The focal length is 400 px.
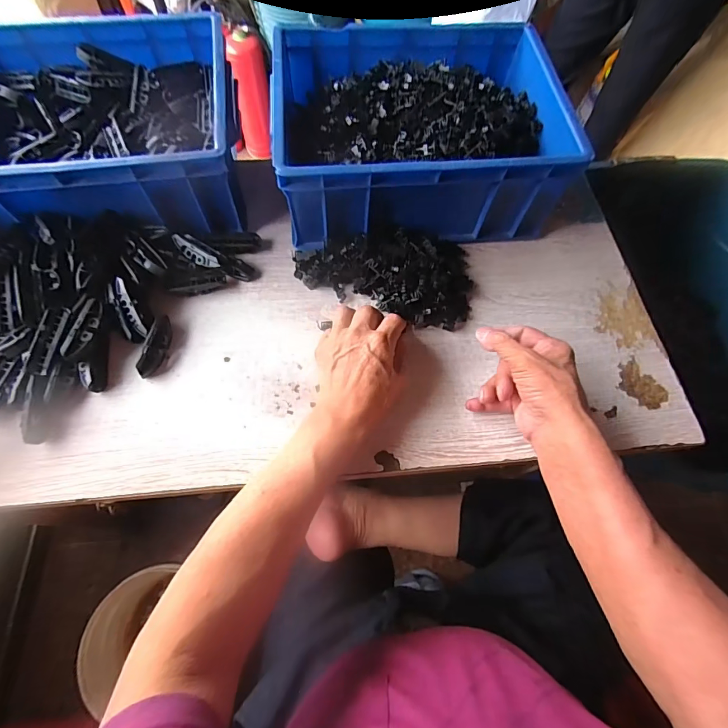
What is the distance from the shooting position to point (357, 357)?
15.13 inches

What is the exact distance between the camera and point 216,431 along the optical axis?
0.417 meters

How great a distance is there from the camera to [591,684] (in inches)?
16.07

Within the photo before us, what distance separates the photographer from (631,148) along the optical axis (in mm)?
1465

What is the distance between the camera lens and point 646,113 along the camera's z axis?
4.484 ft

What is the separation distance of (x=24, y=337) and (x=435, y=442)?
44.1cm

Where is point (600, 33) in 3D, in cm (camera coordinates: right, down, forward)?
(67.6, -94.5, 113.7)

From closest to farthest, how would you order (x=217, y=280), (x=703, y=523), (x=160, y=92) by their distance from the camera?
(x=217, y=280) → (x=160, y=92) → (x=703, y=523)

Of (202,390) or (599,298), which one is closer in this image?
(202,390)

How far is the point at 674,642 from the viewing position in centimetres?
27.2

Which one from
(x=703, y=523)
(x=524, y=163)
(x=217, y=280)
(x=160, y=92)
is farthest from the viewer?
(x=703, y=523)

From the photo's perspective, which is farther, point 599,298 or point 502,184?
point 599,298

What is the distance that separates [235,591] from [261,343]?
0.828 feet

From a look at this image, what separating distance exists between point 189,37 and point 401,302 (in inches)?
17.43

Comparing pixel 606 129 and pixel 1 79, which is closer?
pixel 1 79

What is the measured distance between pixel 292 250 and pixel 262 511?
0.322 m

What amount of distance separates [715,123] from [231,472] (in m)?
1.799

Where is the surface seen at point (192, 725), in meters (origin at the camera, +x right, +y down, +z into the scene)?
(-0.101, 0.213, 0.234)

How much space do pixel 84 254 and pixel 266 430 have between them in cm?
26.9

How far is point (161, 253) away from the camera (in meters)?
0.462

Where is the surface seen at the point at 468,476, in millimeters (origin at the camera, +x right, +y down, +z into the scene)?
(158, 170, 600)

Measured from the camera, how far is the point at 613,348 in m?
0.470

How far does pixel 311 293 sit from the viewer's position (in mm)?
489
